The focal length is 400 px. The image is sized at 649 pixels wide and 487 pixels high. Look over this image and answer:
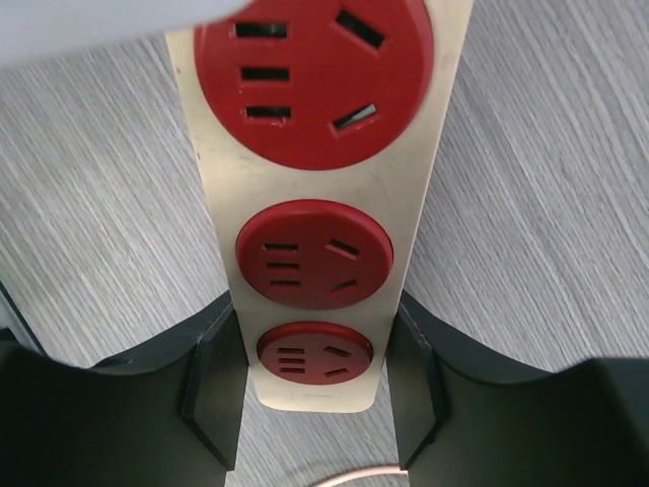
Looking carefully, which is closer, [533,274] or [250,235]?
[250,235]

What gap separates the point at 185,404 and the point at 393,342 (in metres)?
0.069

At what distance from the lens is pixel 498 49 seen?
0.524 ft

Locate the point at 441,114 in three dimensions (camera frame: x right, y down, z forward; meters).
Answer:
(0.020, -0.023, 0.070)

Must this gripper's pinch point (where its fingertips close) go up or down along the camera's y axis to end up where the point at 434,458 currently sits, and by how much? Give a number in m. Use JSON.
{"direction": "down", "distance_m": 0.028}

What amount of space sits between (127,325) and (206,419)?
0.117m

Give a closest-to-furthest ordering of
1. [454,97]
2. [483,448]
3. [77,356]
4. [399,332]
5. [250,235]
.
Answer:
1. [483,448]
2. [250,235]
3. [399,332]
4. [454,97]
5. [77,356]

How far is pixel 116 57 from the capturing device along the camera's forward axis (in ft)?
0.555

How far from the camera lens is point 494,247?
170 millimetres

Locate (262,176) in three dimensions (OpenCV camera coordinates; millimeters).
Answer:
(-13, -13, 79)

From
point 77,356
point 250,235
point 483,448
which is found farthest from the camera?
point 77,356

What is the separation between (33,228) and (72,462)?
0.565 ft

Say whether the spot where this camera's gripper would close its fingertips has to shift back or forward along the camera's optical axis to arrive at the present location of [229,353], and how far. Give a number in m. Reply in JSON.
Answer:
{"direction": "back", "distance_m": 0.040}

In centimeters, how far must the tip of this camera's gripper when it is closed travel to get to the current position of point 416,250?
5.0

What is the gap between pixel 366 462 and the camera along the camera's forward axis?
0.610 feet

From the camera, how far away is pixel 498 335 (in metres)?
0.175

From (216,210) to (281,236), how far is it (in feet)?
0.050

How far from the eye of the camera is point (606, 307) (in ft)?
0.558

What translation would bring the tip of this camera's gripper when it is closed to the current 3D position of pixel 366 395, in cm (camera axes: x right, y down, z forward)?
(1.8, 3.9, 0.0)

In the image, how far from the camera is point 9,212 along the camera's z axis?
0.181 m

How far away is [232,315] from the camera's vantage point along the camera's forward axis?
0.112 meters

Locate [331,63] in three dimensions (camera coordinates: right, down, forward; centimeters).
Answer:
(0.1, -2.8, 6.1)

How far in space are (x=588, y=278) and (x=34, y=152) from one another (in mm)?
250

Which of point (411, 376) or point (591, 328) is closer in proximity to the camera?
point (411, 376)

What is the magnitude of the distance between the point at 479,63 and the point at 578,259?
93mm

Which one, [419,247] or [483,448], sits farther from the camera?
[419,247]

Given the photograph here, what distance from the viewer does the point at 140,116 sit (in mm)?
172
